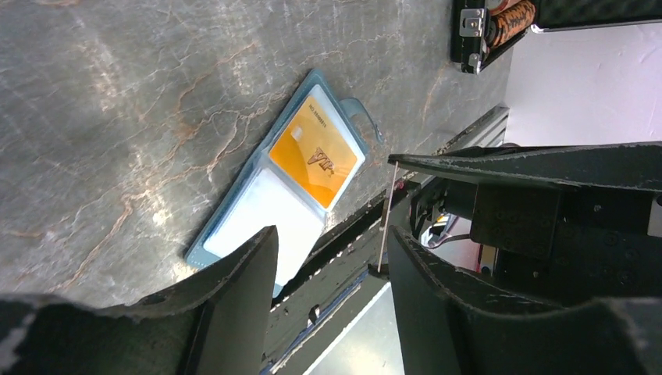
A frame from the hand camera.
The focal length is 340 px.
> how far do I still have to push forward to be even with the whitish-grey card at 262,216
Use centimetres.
roughly 5.4 cm
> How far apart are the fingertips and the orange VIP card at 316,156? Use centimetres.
roughly 12.0 cm
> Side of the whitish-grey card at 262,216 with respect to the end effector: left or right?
left
